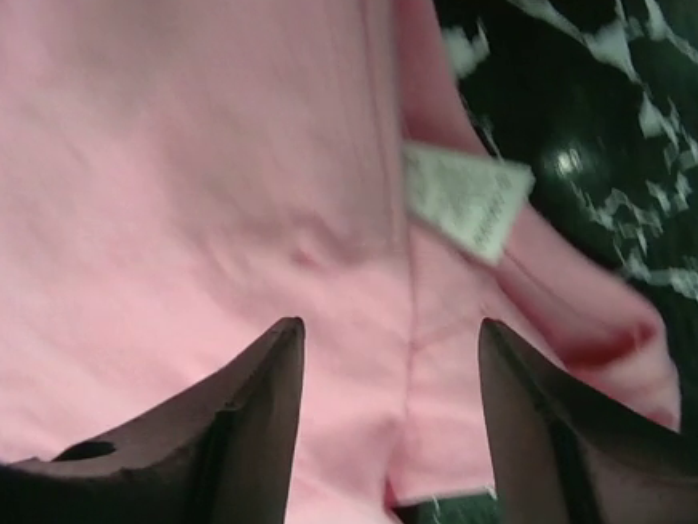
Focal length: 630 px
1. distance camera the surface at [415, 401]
20.3 centimeters
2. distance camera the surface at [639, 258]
16.1 centimeters
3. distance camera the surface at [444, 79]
13.7 centimeters
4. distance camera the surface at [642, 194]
15.0 centimeters
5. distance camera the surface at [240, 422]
9.2 centimeters
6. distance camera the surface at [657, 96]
13.4 centimeters
